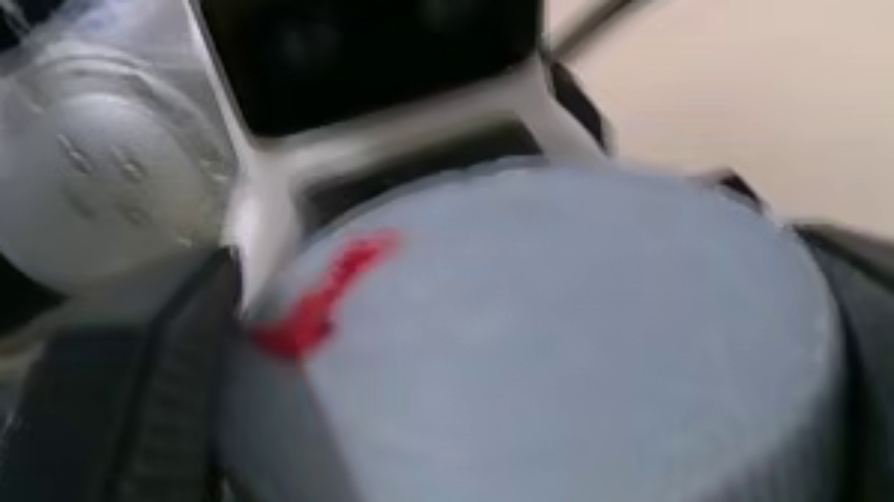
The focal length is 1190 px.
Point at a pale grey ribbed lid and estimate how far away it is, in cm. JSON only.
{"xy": [536, 401], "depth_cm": 8.1}
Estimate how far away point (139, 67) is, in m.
0.234
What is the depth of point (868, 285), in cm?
8.4
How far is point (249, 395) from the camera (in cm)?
8.8
